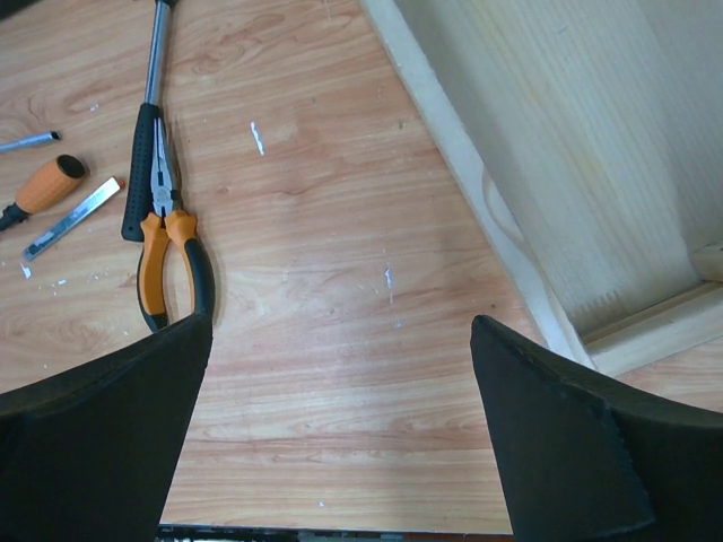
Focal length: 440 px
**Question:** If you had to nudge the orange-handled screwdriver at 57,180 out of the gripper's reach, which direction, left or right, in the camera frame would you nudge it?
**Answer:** left

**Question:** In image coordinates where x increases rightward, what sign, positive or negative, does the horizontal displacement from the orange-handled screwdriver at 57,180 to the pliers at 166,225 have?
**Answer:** positive

